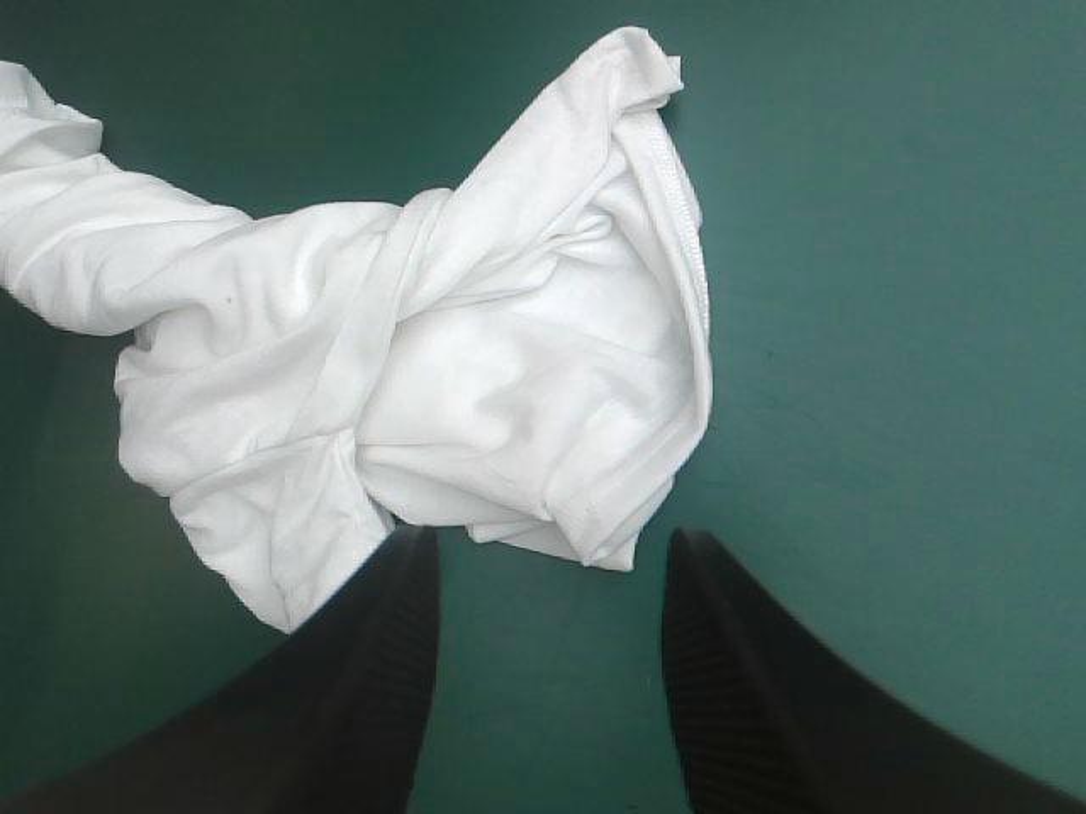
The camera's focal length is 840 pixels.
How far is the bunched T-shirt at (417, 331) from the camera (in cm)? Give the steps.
Physical size: about 24.7 cm
Edges: (126, 347), (707, 316)
Size in pixels = sqrt((707 - 126)^2 + (347 - 316)^2) = 582 px
Depth = focal length * physical size / size in pixels = 840 * 24.7 / 582 = 35.6 cm
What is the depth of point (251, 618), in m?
0.338
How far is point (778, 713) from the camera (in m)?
0.074
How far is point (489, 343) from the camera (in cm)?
34.1
